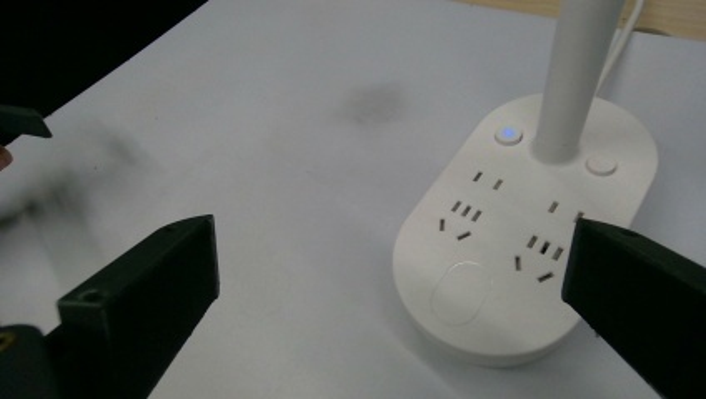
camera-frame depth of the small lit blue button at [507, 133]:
223 mm
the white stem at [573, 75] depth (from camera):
157 mm
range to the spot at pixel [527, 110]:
231 mm
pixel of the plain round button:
[601, 165]
